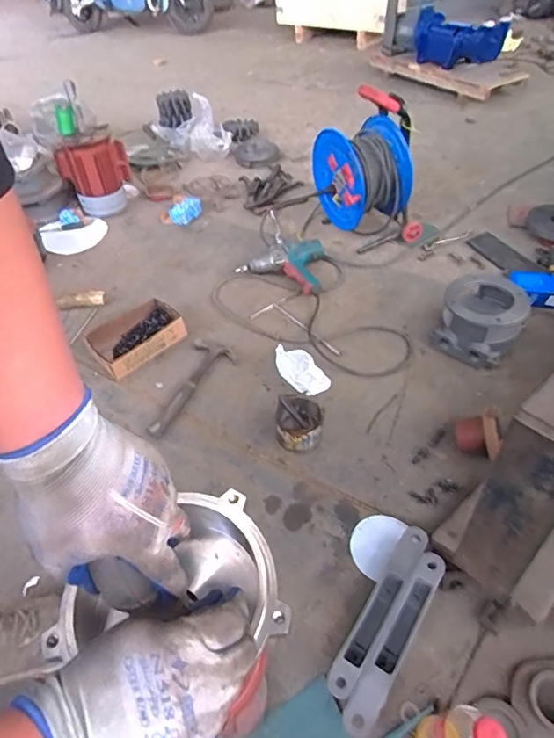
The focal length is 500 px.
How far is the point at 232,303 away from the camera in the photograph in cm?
143.9

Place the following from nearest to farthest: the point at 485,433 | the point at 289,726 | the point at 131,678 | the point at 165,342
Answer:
the point at 131,678
the point at 289,726
the point at 485,433
the point at 165,342

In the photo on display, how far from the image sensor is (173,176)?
2033mm

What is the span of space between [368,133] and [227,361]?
2.742 ft

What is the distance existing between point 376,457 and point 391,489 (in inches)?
3.33

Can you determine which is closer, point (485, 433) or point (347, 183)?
point (485, 433)

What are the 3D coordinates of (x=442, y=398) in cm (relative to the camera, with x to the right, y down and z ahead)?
(39.5, 7.0, 118.0)

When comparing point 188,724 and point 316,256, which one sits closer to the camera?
point 188,724

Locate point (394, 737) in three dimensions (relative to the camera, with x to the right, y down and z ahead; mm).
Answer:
(175, 549, 738)

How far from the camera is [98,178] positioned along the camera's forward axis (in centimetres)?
171.9

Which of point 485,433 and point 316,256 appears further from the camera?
point 316,256

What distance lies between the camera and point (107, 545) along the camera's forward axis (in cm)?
33.3

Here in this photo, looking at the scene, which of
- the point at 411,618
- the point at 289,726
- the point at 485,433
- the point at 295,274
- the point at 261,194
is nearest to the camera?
the point at 289,726

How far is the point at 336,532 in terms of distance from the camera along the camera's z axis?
952 millimetres

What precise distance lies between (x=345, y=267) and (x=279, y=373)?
1.595 feet

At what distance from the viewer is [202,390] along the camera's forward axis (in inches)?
47.83

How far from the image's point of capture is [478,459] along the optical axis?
41.60 inches

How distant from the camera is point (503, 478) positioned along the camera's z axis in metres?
0.679

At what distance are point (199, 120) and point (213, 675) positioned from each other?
215.8cm

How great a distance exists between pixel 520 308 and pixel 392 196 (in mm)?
578

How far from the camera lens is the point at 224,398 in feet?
3.973

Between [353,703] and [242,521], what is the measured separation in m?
0.446

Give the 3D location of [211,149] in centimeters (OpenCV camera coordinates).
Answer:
(-27.4, -91.7, 207.0)
